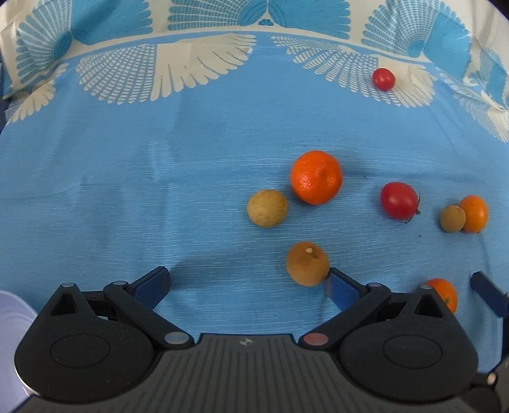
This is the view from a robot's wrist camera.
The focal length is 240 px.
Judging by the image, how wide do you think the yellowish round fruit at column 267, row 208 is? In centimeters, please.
2.7 cm.

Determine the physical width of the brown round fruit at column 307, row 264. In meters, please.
0.025 m.

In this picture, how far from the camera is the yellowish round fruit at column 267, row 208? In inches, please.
5.9 in.

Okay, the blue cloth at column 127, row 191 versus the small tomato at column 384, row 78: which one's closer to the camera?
The blue cloth.

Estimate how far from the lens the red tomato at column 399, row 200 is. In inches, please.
6.0 in.

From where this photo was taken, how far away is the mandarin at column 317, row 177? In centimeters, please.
15.0 cm.

